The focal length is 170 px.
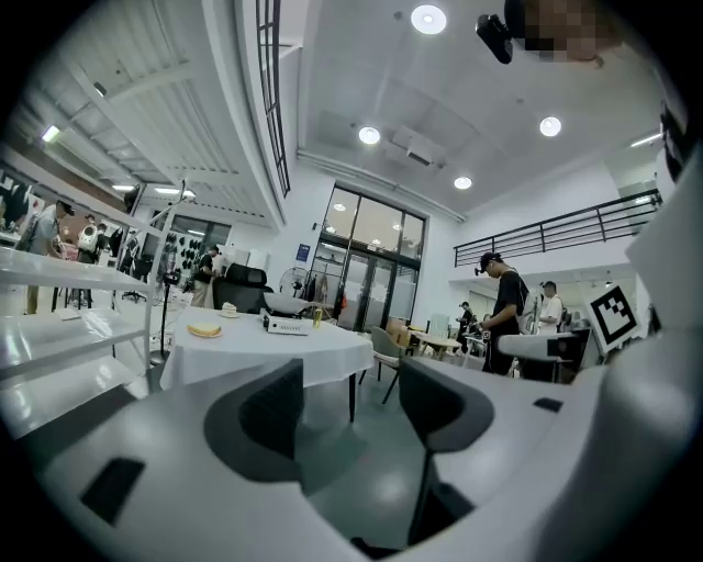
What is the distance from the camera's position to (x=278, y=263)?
406.0cm

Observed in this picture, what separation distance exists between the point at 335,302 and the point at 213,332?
4.155 meters

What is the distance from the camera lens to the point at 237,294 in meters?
1.167

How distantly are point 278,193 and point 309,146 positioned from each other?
2.885 m

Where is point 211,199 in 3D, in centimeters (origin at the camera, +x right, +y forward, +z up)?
(-352.6, 314.7, 202.2)

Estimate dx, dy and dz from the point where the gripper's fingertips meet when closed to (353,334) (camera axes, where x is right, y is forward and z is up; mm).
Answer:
(-7, 1204, -389)

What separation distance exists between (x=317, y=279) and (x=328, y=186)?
2882 mm

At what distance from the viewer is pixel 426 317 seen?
5089 mm

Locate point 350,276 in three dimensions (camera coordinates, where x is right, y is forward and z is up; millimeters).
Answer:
(-63, 4918, 121)

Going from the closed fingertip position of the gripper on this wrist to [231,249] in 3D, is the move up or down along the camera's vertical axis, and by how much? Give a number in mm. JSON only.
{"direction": "up", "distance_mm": 776}

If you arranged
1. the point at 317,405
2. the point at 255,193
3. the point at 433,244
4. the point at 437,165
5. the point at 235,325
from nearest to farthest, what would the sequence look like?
the point at 235,325
the point at 317,405
the point at 255,193
the point at 437,165
the point at 433,244

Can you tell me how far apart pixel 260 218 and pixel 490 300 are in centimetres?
907.8

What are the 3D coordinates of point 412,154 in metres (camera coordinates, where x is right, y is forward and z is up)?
(1.439, 3.331, 3.061)

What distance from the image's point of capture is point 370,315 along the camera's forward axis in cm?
497.4

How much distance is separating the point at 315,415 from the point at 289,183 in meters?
5.027

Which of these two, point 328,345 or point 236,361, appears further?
point 328,345

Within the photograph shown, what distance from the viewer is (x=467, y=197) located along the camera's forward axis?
4877mm

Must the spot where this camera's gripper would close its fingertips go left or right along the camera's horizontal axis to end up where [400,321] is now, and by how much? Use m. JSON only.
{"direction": "right", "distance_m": 1.424}

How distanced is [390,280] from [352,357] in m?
4.442

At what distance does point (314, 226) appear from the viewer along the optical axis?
14.376 ft

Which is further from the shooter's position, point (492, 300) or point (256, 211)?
point (492, 300)

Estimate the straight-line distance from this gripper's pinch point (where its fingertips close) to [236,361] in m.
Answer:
0.640

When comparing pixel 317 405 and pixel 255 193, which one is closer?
pixel 317 405

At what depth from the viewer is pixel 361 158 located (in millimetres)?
4502

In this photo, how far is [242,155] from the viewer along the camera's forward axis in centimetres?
148.5

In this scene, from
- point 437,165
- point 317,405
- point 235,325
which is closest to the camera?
point 235,325

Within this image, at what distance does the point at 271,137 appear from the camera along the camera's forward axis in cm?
214.3
